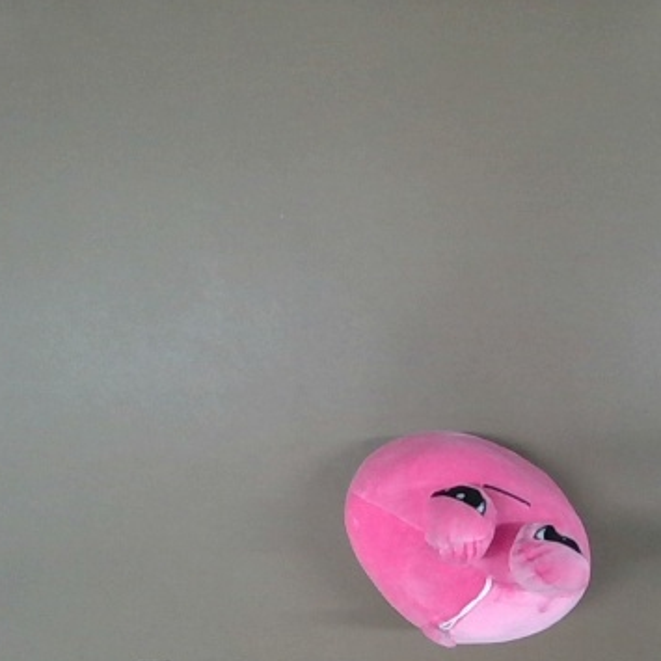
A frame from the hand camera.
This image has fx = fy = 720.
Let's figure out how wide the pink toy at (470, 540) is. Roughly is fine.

approx. 173mm

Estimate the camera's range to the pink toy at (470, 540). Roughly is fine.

approx. 426mm

